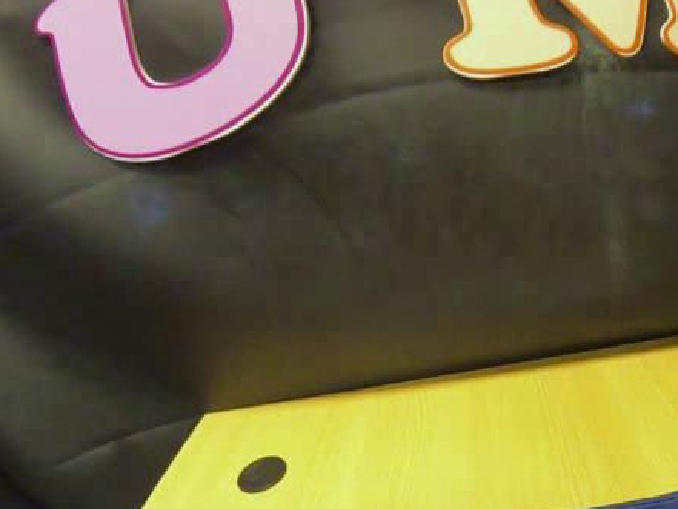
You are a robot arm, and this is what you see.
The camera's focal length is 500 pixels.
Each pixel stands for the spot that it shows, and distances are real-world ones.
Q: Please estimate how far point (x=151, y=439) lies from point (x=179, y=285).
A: 25.7 cm.
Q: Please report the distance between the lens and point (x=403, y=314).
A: 46.5 cm.
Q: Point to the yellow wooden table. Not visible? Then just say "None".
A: (x=560, y=429)
